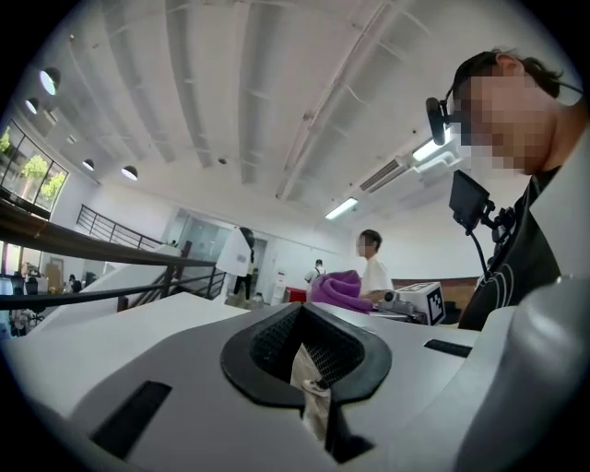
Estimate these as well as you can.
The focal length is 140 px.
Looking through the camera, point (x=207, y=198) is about 13 feet away.
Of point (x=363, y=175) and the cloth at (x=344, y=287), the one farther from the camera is point (x=363, y=175).
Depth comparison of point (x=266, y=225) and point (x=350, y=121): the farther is point (x=266, y=225).
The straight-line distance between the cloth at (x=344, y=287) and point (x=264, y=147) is 12 feet.
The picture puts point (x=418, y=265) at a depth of 8 feet.
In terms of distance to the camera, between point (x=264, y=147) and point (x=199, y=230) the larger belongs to point (x=199, y=230).
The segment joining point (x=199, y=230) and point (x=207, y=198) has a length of 6 feet.
